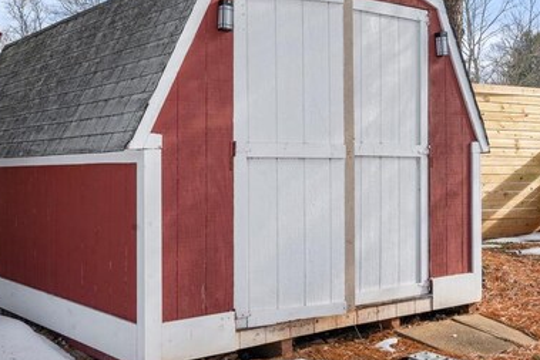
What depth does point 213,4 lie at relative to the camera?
4.19m

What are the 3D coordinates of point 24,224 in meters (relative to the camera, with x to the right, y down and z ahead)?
(-1.99, 0.36, 5.33)

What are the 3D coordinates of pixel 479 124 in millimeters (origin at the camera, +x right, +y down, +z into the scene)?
(1757, -474, 5709)

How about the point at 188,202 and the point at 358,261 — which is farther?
the point at 358,261

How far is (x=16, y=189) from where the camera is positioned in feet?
17.8

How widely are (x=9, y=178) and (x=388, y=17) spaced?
3.38 m

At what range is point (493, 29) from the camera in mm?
25434

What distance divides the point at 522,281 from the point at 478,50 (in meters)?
19.7

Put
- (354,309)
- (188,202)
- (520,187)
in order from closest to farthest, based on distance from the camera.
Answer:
(188,202) → (354,309) → (520,187)

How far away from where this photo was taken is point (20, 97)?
19.1 ft

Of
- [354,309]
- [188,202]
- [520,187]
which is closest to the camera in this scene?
[188,202]

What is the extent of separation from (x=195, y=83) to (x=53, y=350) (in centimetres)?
199

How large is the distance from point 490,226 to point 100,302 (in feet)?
24.2

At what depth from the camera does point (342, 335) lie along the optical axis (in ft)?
16.7

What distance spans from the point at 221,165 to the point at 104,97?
942mm

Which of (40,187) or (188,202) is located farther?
(40,187)

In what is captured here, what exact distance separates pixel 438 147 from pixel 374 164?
28.5 inches

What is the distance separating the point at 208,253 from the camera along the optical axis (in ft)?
13.8

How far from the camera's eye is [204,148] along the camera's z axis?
4190mm

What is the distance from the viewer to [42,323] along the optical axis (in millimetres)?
5020

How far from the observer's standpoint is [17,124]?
5539 millimetres

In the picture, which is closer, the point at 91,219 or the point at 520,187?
the point at 91,219

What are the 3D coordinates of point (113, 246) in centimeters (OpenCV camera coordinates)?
(-99, 42, 421)
